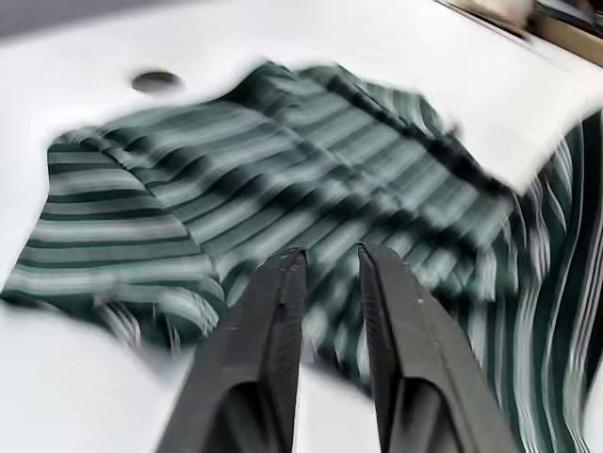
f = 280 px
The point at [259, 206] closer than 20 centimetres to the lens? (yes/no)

No.

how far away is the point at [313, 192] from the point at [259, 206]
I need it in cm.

Around 4.9 centimetres.

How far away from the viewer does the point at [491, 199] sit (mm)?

Around 298 millimetres.

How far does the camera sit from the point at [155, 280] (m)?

Around 0.189 metres.

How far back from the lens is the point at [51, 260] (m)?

Around 0.191 metres.

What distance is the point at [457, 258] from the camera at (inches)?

Around 9.6 inches.

